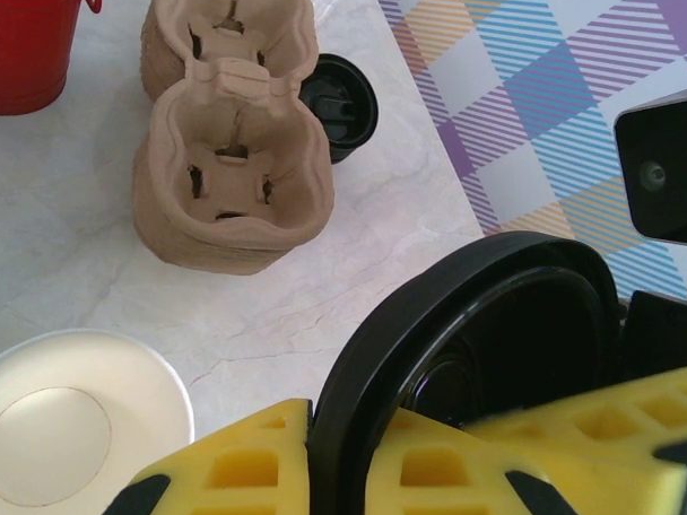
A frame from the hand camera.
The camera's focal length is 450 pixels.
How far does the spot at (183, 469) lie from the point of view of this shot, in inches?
2.5 in
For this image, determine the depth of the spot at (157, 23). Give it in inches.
10.3 in
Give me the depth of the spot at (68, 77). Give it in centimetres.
31.4 cm
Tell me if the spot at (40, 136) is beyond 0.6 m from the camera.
no
